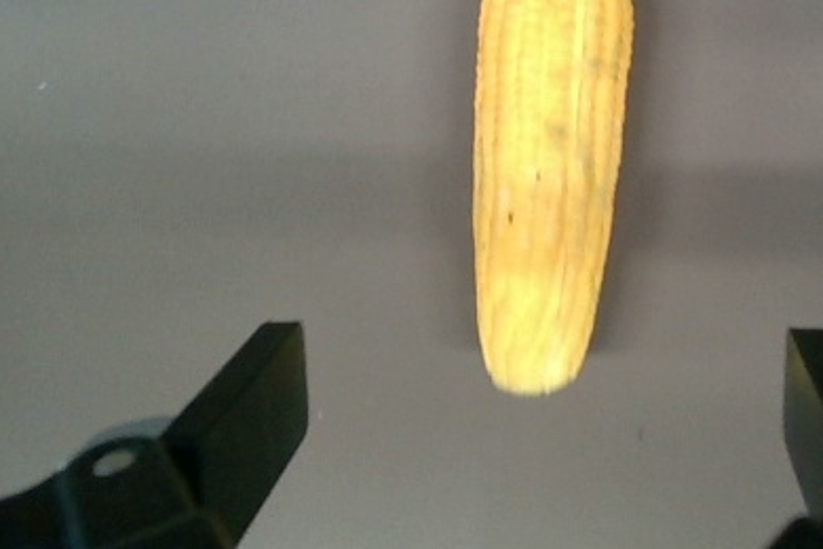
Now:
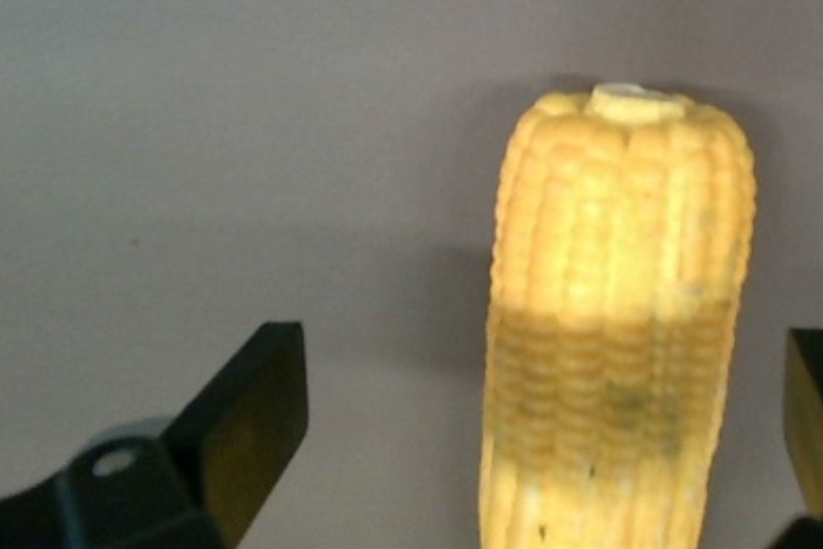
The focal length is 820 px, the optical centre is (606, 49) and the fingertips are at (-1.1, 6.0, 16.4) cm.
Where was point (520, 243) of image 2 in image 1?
[492, 44]
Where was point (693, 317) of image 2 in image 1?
[594, 82]
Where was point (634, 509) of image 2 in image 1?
[564, 233]
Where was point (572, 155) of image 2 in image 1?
out of view
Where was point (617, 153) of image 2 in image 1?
out of view
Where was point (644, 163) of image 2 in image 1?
out of view
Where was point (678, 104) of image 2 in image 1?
out of view
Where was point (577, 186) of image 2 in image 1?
[523, 4]
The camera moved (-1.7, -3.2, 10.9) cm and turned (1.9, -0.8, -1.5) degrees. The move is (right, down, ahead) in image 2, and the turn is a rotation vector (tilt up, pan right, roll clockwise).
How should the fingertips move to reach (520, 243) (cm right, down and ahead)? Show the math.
In image 1: (492, 44)
Lens distortion: small
Corrected for the turn = (492, 44) rotated by (-1.9, 0.8, 1.5) degrees = (503, 68)
Disparity in y = 68 - 243 = -175 px
Pixels from centre = 68 - 49 = 19 px
Depth = (focal length * move down - pixels from centre * move ahead) / disparity = (820 * (-3.2) - 19 * 10.9) / (-175) = (-2624 - 207.1) / (-175) = -2831.1 / (-175) = 16.2 cm
Right of the camera = (x - centre x) * depth / focal length = (520 - 606) * 16.2 / 820 = -1.7 cm
Down from the camera = (y - centre y) * depth / focal length = (243 - 49) * 16.2 / 820 = 3.8 cm
From the fingertips = (right, down, depth) - fingertips = (-1.7, 3.8, 16.2) - (-1.1, 6.0, 16.4) = (-0.6, -2.2, -0.2) cm
Would the fingertips close on that exact spot? no
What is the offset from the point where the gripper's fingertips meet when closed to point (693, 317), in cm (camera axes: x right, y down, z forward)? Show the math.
In image 1: (594, 82)
Lens distortion: small
Corrected for the turn = (594, 82) rotated by (-1.9, 0.8, 1.5) degrees = (604, 109)
Disparity in y = 109 - 317 = -208 px
Pixels from centre = 109 - 49 = 60 px
Depth = (focal length * move down - pixels from centre * move ahead) / disparity = (820 * (-3.2) - 60 * 10.9) / (-208) = (-2624 - 654) / (-208) = -3278 / (-208) = 15.8 cm
Right of the camera = (x - centre x) * depth / focal length = (693 - 606) * 15.8 / 820 = 1.7 cm
Down from the camera = (y - centre y) * depth / focal length = (317 - 49) * 15.8 / 820 = 5.2 cm
From the fingertips = (right, down, depth) - fingertips = (1.7, 5.2, 15.8) - (-1.1, 6.0, 16.4) = (2.8, -0.8, -0.6) cm
Would the fingertips close on that exact spot? maybe
